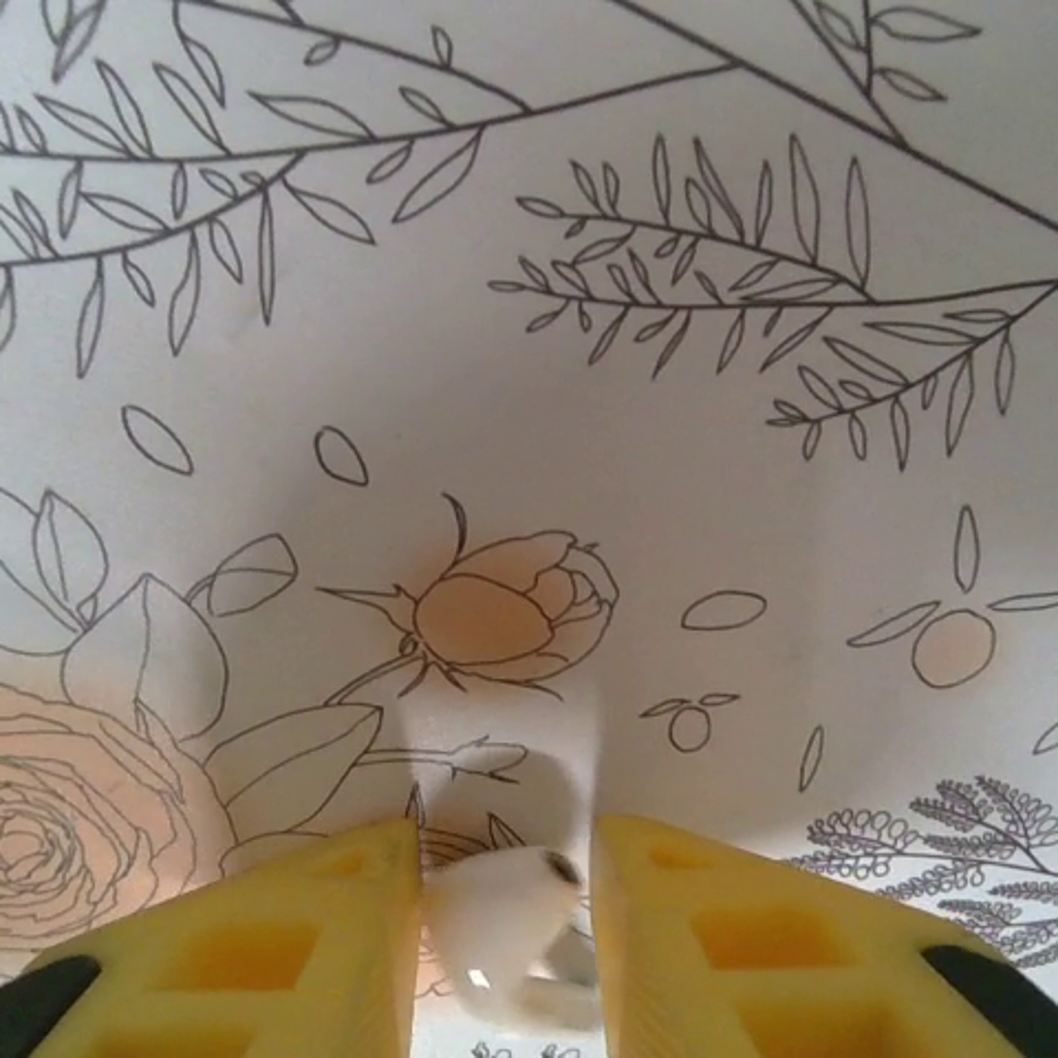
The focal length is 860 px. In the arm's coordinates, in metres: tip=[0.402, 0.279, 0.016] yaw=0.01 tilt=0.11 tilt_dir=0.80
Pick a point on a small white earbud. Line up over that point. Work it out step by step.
Small white earbud: pixel (497, 909)
Going straight down, the gripper lands at: (506, 856)
Offset right in the image ≈ -0.001 m
Offset up in the image ≈ -0.006 m
Image right, in the arm's axes = (cos(yaw), sin(yaw)) = (cos(0.01), sin(0.01)) = (1.000, 0.010)
Image up, in the arm's axes = (-sin(yaw), cos(yaw)) = (-0.010, 1.000)
Move = offset right × image right + offset up × image up = -0.001 × (1.000, 0.010) + (-0.006) × (-0.010, 1.000) = (-0.001, -0.006) m
Goal = tip + move = (0.402, 0.279) + (-0.001, -0.006) = (0.401, 0.273) m
Distance to move = √((-0.001)² + (-0.006)²) = 0.006 m
Lined up to begin with (within 0.02 m)? 0.006 < 0.02, so yes
